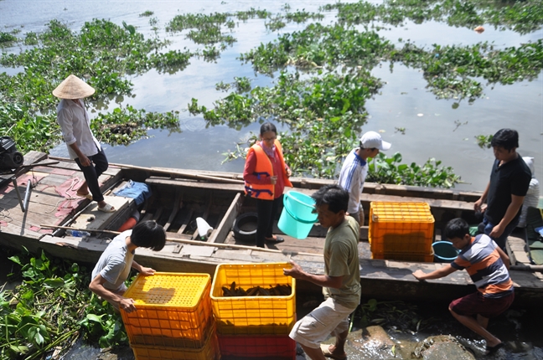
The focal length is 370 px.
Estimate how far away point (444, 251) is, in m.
4.383
